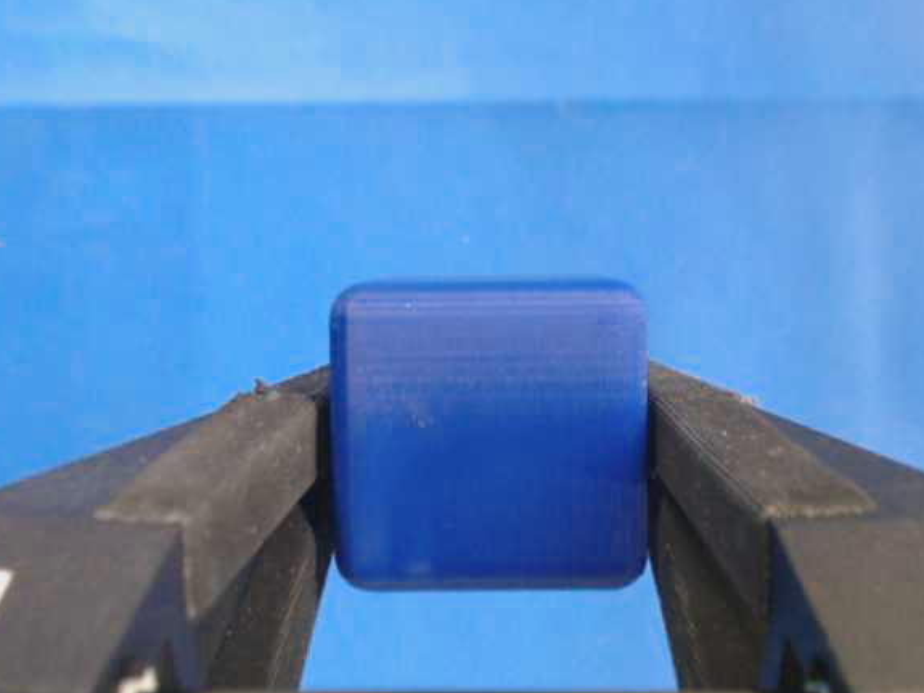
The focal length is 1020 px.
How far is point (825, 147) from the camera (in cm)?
29.3
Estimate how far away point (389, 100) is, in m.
0.292
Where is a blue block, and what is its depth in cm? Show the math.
Pixel: (490, 431)
Edge pixels: (331, 435), (648, 433)
Apparent span = √((648 − 331)² + (435 − 433)²) = 317 px
Physical span ≈ 4.1 cm
Depth = focal length × physical span / apparent span = 1020 × 4.1 / 317 = 13.2 cm
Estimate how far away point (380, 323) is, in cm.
13.1
